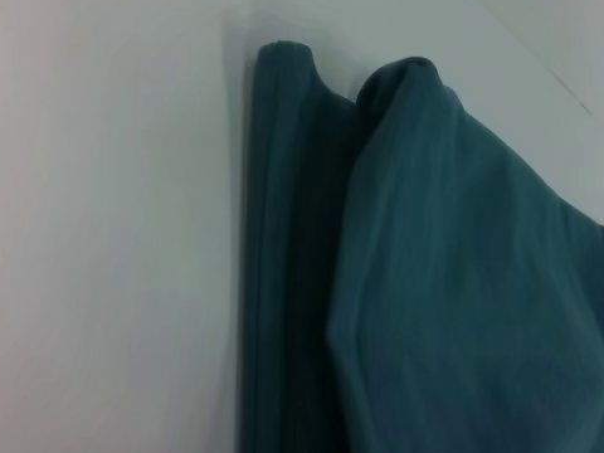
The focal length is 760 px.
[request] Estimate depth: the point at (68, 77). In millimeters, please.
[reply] I'd estimate 202 mm.
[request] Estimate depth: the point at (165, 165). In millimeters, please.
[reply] I'd estimate 218 mm.
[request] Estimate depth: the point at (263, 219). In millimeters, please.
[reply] I'd estimate 236 mm.
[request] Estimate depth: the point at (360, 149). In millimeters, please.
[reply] I'd estimate 274 mm.
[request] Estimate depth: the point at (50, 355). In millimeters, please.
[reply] I'd estimate 178 mm.
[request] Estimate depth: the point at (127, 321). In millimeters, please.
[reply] I'd estimate 195 mm.
